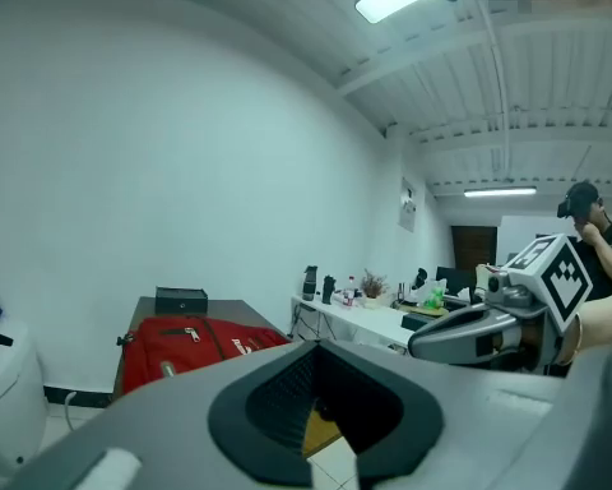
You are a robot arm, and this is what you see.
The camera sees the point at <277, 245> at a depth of 133.4 cm.
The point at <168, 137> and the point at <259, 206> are 67.5 cm apart.
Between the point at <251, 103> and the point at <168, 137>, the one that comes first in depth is the point at <168, 137>.
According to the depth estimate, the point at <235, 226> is 114.1 cm from the camera.
